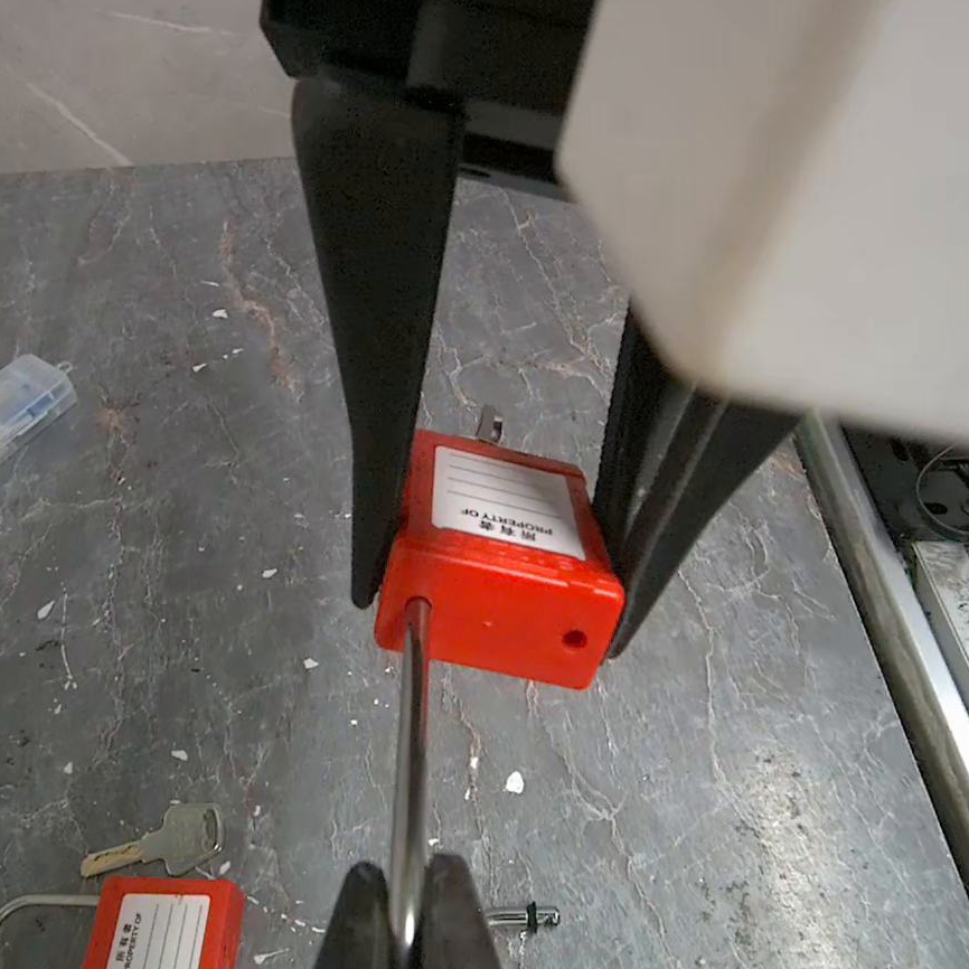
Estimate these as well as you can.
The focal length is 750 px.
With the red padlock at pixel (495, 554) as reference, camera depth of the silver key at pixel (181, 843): farther.
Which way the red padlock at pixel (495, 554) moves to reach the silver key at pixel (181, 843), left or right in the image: left.
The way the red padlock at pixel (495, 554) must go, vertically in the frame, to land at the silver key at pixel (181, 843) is down.
